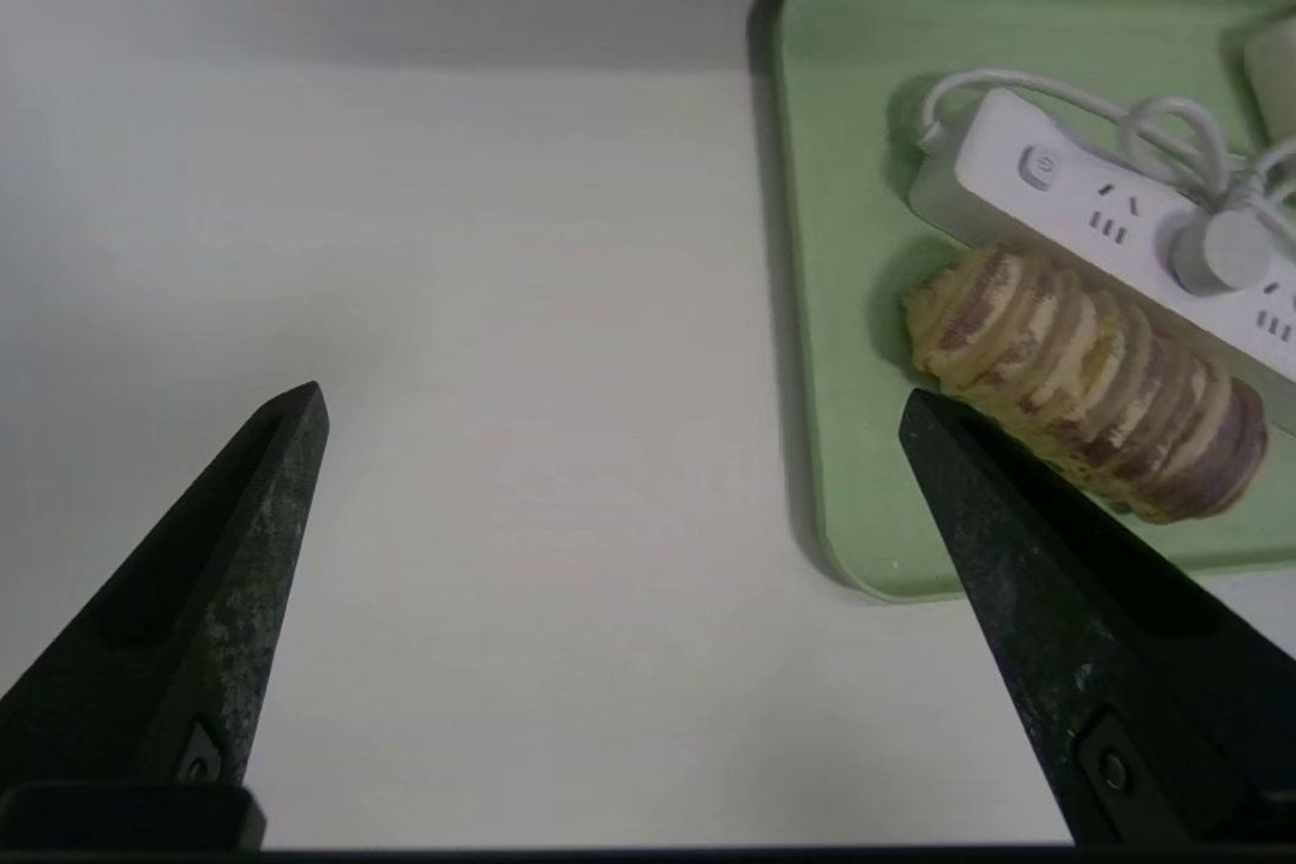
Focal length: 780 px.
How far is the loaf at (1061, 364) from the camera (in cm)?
30.7
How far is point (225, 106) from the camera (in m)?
0.288
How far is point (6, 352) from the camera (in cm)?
26.7
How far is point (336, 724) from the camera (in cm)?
27.2
